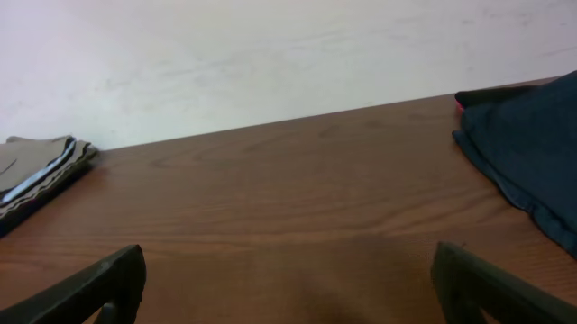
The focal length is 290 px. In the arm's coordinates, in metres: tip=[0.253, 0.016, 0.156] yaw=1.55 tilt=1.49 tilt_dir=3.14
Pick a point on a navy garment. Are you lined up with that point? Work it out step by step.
Navy garment: at (516, 138)
Where the gripper would land if lowered straight down: below the picture
Error right in the picture: about 0.261 m
Error up in the picture: about 0.265 m
Picture right, in the arm's axes = (cos(yaw), sin(yaw)) = (cos(1.55), sin(1.55)) = (0.021, 1.000)
Picture up, in the arm's axes = (-sin(yaw), cos(yaw)) = (-1.000, 0.021)
Move = error right * picture right + error up * picture up = 0.261 * (0.021, 1.000) + 0.265 * (-1.000, 0.021) = (-0.260, 0.267) m
New position = tip + move = (0.253, 0.016) + (-0.260, 0.267) = (-0.007, 0.283) m
Distance to move = sqrt((-0.260)^2 + 0.267^2) = 0.373 m
Lined up (within 0.02 m)? 0.373 >= 0.02, so no
